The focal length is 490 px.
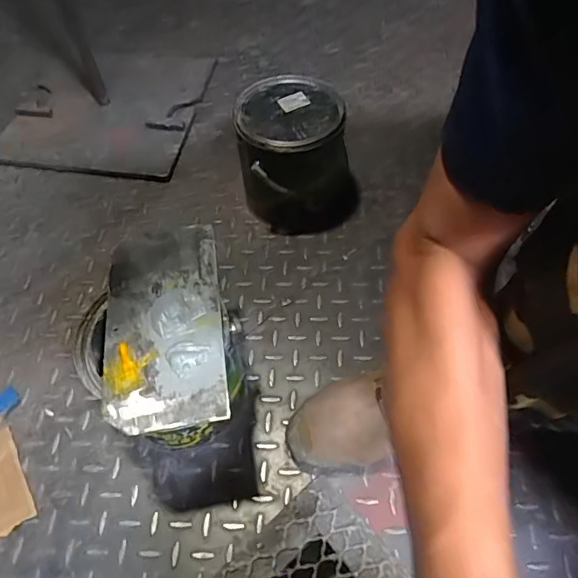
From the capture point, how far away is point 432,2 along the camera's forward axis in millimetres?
1118

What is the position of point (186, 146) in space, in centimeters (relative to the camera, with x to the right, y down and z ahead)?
(-18.3, -25.6, 88.5)

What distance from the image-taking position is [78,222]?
2.634 feet

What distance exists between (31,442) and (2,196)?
0.444 metres

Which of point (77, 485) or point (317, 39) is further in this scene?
point (317, 39)

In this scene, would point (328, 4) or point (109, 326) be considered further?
point (328, 4)

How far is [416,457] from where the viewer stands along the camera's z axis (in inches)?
9.42

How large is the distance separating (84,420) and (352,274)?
41.6cm

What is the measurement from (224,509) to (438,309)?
395mm

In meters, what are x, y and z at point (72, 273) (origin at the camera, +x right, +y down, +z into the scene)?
(-0.332, -0.024, 0.756)

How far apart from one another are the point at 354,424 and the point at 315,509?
12.6 centimetres

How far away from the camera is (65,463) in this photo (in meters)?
0.601

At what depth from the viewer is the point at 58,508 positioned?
57.2 centimetres

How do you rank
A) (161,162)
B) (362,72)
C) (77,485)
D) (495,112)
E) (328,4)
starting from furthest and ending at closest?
(328,4)
(362,72)
(161,162)
(77,485)
(495,112)

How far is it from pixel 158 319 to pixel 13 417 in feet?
0.907

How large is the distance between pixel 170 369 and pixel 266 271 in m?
0.294

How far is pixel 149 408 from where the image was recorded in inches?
18.24

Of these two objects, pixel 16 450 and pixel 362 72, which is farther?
pixel 362 72

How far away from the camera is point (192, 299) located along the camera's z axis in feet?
1.723

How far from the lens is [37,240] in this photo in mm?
793

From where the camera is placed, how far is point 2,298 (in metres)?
0.734

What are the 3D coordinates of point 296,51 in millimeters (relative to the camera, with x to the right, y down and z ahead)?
(15, -493, 1024)

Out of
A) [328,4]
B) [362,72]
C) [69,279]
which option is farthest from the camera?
[328,4]
